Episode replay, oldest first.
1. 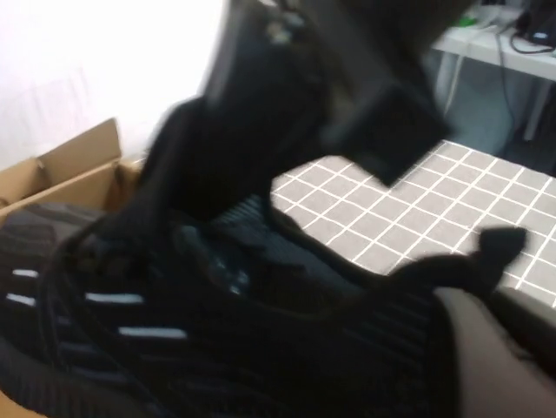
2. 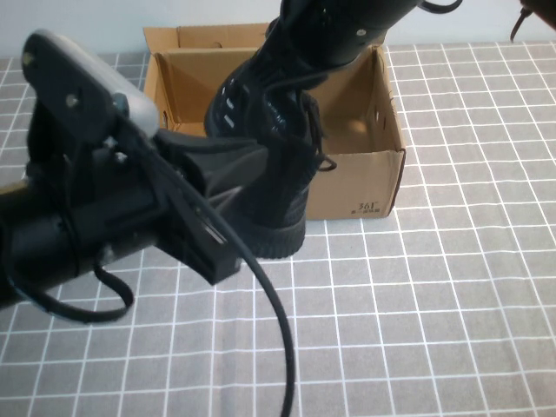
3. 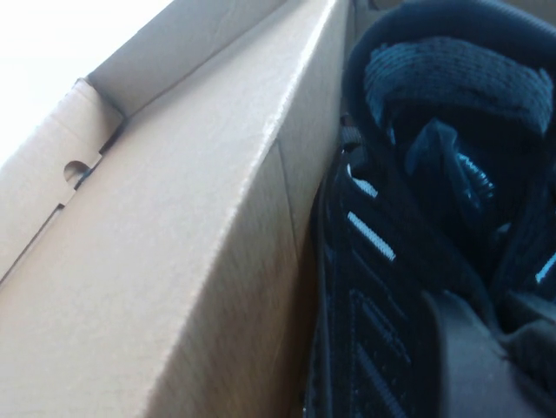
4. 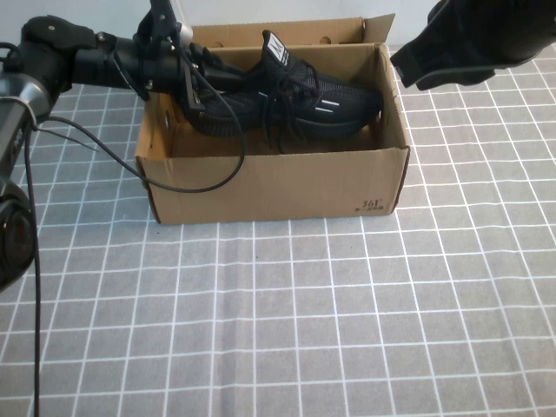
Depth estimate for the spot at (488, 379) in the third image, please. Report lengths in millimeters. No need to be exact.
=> around 77mm
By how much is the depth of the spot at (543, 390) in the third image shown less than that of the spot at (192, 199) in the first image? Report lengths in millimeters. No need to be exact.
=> 102mm
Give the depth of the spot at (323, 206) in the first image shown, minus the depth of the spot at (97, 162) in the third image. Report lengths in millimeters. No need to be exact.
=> 330mm
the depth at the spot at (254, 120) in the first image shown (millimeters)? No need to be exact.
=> around 165mm
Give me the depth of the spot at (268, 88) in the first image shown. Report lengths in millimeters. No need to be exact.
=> around 157mm
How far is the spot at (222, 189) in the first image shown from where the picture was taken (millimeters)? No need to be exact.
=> around 185mm
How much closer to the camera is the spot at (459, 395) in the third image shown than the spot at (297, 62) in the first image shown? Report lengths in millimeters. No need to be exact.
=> 79mm
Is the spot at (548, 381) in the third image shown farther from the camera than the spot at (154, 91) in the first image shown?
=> no
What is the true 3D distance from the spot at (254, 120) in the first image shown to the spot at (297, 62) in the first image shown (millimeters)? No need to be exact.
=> around 23mm
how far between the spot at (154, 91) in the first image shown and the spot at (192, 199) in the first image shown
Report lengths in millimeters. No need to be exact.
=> around 605mm
